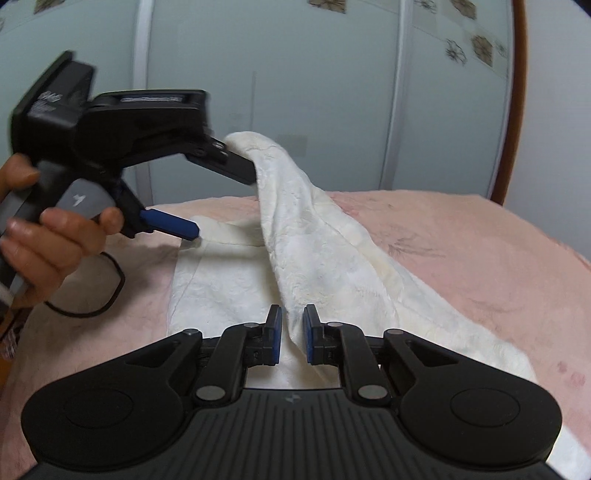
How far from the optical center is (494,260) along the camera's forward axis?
34.7cm

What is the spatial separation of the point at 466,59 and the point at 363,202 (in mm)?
913

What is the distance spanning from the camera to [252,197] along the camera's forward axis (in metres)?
0.41

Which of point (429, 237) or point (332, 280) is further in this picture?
point (429, 237)

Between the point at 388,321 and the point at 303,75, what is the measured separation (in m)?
0.69

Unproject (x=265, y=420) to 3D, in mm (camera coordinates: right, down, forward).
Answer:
(-6, 34, 48)

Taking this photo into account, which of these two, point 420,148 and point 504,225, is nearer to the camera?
point 504,225

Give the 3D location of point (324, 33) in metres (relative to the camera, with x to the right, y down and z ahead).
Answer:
(0.081, -0.594, 0.580)

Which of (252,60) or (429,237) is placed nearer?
(429,237)

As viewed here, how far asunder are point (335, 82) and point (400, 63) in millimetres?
249

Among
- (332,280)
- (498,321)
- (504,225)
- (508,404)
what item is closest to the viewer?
(508,404)

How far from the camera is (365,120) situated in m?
0.73

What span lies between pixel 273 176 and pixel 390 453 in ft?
0.67

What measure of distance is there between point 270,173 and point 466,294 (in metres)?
0.25

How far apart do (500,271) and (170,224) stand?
1.394 ft

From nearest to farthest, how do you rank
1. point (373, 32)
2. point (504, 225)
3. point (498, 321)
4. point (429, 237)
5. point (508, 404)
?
point (508, 404)
point (498, 321)
point (429, 237)
point (504, 225)
point (373, 32)

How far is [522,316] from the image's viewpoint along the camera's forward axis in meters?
0.24

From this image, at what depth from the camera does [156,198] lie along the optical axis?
0.62 m

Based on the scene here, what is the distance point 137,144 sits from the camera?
154mm

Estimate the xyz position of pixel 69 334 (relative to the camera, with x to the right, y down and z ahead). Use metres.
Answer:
(-0.185, 0.069, 0.162)

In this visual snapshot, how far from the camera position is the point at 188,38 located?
491 mm

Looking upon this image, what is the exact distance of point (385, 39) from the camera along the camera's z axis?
625 mm

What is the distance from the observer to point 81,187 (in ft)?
0.48
